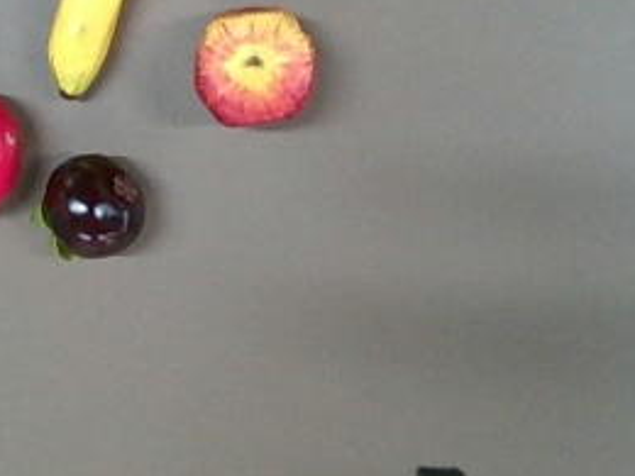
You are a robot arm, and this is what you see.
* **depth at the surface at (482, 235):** 0.590 meters
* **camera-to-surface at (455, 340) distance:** 0.599 meters
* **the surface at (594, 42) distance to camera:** 0.575 meters
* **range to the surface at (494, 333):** 0.600 meters
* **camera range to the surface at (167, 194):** 0.575 meters
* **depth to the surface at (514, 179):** 0.585 meters
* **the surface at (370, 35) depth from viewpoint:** 0.567 meters
